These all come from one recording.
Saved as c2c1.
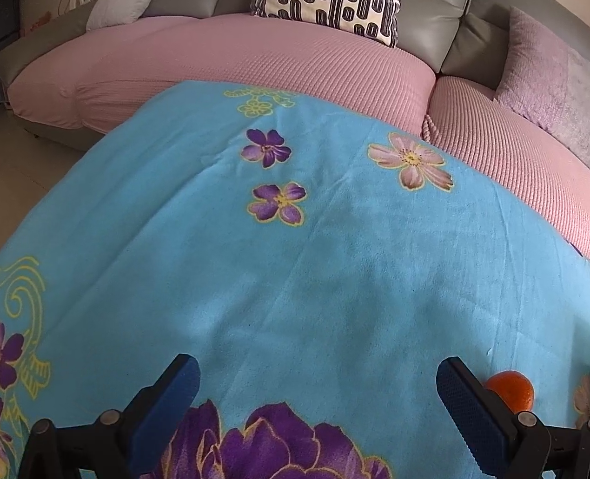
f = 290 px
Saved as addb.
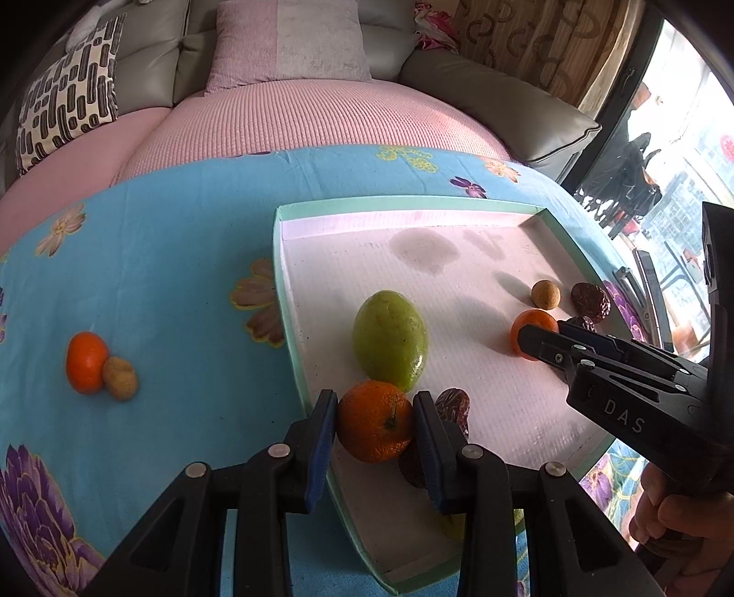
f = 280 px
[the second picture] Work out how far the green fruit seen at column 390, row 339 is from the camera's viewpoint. Estimated at 13 centimeters.
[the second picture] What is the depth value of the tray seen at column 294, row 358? It's about 12 centimeters away.
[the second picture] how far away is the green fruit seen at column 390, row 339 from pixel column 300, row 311 About 7 centimeters apart.
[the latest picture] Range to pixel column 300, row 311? Looks like 17 centimeters.
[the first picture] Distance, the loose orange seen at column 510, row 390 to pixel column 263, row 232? Looks like 19 centimeters.
